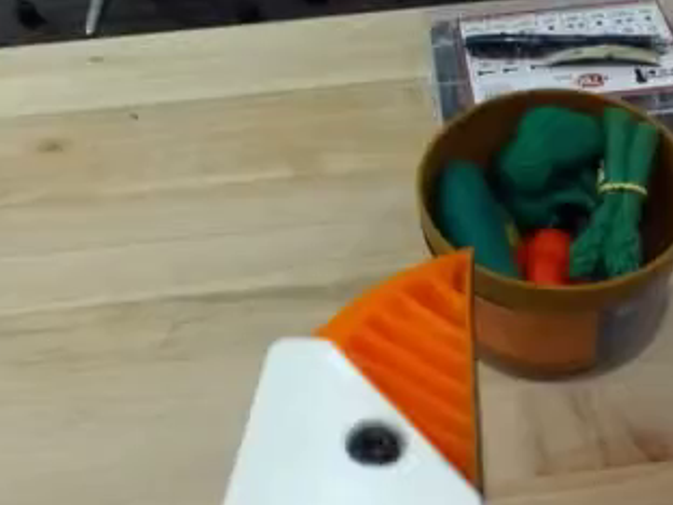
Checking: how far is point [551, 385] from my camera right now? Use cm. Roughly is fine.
Around 44 centimeters.

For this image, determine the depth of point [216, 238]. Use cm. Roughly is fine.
Looks like 53 centimeters.

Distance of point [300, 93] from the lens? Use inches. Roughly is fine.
The depth is 22 inches.

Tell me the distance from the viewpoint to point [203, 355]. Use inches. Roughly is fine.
Maybe 20 inches.

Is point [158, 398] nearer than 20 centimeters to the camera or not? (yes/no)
No.

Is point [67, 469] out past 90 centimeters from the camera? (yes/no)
No.

